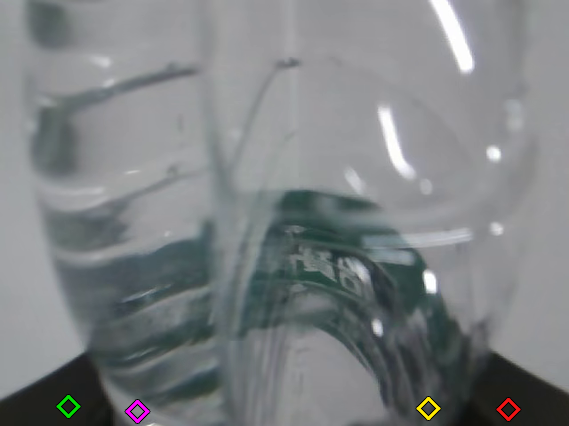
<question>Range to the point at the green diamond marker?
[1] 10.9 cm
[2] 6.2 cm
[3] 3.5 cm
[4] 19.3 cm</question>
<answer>2</answer>
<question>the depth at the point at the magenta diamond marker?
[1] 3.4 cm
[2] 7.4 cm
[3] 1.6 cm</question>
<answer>2</answer>
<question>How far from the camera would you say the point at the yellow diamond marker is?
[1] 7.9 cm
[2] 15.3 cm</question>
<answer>1</answer>
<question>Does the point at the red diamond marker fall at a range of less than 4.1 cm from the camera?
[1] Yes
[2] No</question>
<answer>2</answer>
